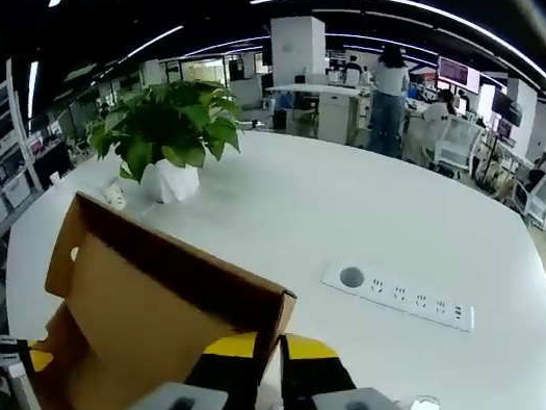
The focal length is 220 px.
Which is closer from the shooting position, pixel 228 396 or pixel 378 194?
pixel 228 396

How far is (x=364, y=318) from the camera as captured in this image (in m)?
0.261

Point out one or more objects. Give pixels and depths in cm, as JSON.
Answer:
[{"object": "white power strip", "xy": [400, 293], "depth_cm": 28.6}, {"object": "lid", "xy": [166, 285], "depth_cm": 14.6}, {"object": "potted plant", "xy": [172, 134], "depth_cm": 40.7}]

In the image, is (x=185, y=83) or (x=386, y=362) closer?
(x=386, y=362)

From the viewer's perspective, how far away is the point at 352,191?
52.4cm

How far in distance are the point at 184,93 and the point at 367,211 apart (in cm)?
46.9

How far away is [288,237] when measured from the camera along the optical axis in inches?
15.85

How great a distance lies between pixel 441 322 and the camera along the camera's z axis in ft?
0.758

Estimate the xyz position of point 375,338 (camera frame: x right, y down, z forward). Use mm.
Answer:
(142, 176, 233)

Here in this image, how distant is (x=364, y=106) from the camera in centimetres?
271.6

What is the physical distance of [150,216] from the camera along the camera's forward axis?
476 mm

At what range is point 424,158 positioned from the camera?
1931mm

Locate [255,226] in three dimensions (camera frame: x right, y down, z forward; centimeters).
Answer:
(-3.5, 4.2, 43.2)

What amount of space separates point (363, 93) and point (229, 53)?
422.2 centimetres

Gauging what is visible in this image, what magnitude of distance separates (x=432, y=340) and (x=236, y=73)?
6414 mm

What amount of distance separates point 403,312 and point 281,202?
338mm

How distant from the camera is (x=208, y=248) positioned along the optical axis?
0.386 metres

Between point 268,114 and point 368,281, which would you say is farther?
point 268,114
